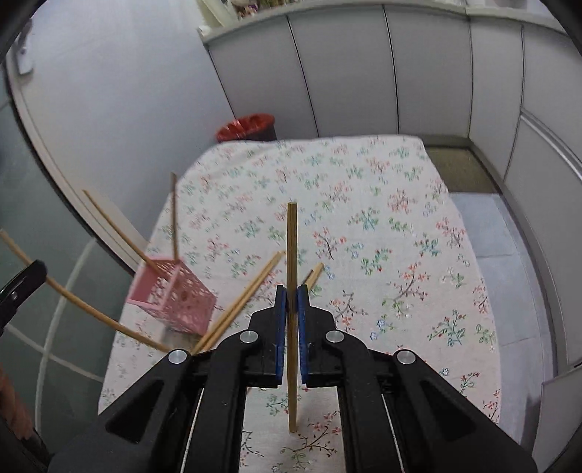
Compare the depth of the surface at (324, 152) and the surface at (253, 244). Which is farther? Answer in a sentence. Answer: I'd go with the surface at (324, 152).
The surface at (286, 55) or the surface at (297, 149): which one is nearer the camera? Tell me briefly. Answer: Closer: the surface at (297, 149)
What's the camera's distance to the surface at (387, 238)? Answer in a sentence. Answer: I'd estimate 32 cm.
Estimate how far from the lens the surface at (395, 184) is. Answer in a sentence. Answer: The depth is 38 cm.
